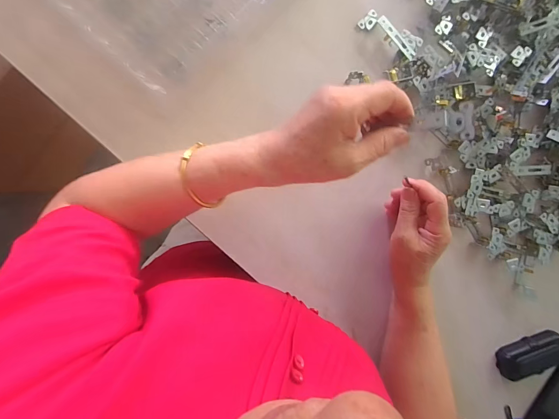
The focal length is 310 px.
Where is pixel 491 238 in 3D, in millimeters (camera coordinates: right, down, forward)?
(311, 43, 429)

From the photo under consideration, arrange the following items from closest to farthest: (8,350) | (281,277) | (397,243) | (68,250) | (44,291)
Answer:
(8,350) < (44,291) < (68,250) < (397,243) < (281,277)

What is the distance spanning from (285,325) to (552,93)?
0.50m

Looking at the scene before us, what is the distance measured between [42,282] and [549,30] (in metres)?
0.67

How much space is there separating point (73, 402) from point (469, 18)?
0.58 metres

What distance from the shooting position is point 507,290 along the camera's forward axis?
456mm

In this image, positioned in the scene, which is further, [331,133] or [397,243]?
[397,243]

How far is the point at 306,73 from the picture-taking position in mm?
416

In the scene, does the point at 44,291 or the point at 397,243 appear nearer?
the point at 44,291

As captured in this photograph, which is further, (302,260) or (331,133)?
(302,260)

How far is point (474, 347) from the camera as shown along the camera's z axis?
0.48 metres

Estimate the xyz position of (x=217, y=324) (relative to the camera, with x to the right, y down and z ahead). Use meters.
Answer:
(-0.052, 0.098, 0.273)

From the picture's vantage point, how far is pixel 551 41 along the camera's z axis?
16.67 inches

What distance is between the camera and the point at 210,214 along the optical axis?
1.316 ft

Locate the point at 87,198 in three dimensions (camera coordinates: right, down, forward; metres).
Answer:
(-0.184, -0.011, 0.316)

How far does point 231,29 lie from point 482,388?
25.56 inches

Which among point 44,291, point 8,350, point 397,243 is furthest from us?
point 397,243

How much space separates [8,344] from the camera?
18.7 cm

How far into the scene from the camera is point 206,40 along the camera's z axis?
37.6 cm

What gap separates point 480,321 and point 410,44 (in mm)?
432

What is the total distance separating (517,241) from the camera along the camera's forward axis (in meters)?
0.46

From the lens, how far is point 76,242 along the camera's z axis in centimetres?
26.2

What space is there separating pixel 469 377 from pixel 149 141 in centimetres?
60.3
